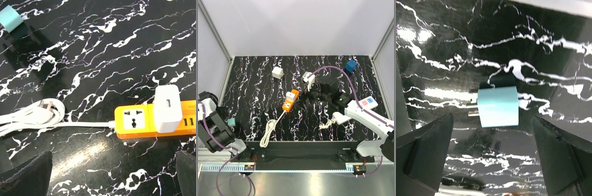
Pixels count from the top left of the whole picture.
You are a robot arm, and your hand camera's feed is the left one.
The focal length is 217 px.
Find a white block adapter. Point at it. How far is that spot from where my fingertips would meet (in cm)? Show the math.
Where the fingertips would meet: pixel (113, 157), depth ~ 14.9 cm
White block adapter: pixel (167, 109), depth ~ 29.4 cm
Forward = object depth - fingertip depth = 29.4 - 14.9 = 14.5 cm
Right of the fingertips ~ 7.2 cm
Down from the fingertips ~ -4.6 cm
Total distance = sqrt(forward**2 + right**2 + down**2) = sqrt(14.5**2 + 7.2**2 + (-4.6)**2) = 16.8 cm
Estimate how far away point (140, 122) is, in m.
0.350
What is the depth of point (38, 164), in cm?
12.5
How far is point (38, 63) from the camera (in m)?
0.445
